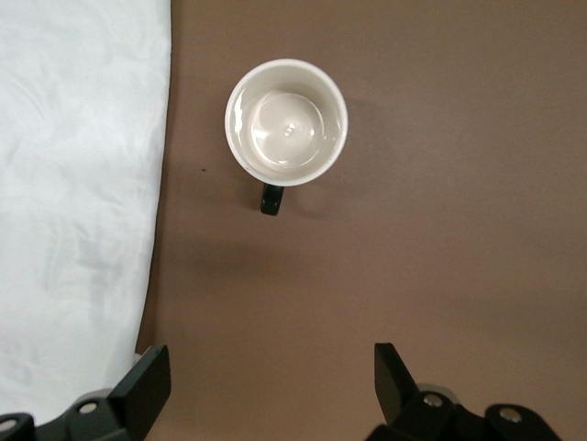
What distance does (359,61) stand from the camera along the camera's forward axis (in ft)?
1.125

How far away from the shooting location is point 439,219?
36.3cm

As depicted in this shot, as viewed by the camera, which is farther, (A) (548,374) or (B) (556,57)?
(A) (548,374)

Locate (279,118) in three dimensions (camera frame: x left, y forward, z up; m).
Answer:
(0.016, 0.351, 0.102)

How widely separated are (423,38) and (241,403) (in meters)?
0.436

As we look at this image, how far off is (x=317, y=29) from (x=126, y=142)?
224 mm

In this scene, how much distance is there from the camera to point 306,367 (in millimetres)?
399

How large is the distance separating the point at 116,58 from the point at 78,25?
47mm

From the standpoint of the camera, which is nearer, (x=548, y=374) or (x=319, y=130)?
(x=319, y=130)

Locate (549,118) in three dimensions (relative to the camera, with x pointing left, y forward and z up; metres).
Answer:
(-0.247, 0.342, 0.101)

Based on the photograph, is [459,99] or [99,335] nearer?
[459,99]

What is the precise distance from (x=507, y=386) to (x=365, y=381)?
0.156 m

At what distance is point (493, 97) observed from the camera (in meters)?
0.341

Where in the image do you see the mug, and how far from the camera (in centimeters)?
[287, 121], 35.1 centimeters

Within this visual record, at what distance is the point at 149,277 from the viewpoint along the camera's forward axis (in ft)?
1.289

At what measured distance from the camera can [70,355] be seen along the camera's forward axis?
39.1 cm

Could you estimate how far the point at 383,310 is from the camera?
1.256ft

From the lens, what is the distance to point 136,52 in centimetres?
34.9
